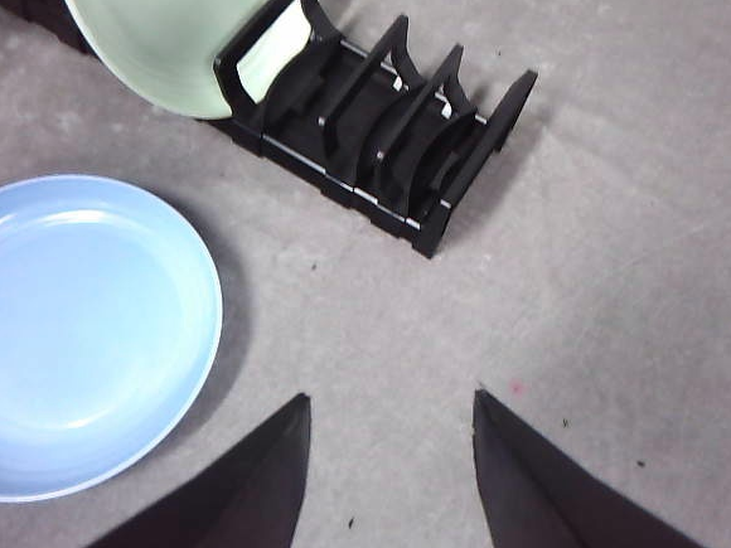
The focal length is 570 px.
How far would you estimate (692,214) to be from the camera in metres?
0.420

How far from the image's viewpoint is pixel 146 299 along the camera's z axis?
14.77 inches

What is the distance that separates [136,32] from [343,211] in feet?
0.554

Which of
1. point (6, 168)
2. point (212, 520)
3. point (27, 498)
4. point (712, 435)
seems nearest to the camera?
point (212, 520)

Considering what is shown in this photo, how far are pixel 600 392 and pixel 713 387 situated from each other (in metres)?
0.079

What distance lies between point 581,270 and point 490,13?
240 millimetres

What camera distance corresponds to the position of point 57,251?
38.6cm

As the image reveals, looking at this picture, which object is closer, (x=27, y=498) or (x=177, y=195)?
(x=27, y=498)

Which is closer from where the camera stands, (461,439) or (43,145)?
(461,439)

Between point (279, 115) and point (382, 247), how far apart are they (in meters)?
0.118

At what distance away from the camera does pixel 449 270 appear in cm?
39.8

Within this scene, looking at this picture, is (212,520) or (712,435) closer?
(212,520)

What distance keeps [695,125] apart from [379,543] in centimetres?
39.6

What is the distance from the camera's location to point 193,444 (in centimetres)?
35.0

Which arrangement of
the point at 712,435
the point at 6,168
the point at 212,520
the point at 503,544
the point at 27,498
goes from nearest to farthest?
the point at 212,520, the point at 503,544, the point at 27,498, the point at 712,435, the point at 6,168

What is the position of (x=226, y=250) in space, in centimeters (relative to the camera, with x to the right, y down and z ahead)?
(-9.6, -1.7, 39.7)

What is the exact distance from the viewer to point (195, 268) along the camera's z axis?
374mm

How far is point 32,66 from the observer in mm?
443

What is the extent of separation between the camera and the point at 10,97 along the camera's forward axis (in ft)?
1.418

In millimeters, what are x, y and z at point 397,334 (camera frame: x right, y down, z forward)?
(22, 41, 380)

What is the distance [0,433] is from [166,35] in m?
0.262

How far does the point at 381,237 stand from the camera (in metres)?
0.405

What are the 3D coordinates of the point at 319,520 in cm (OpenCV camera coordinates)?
(-2.7, 14.6, 33.7)
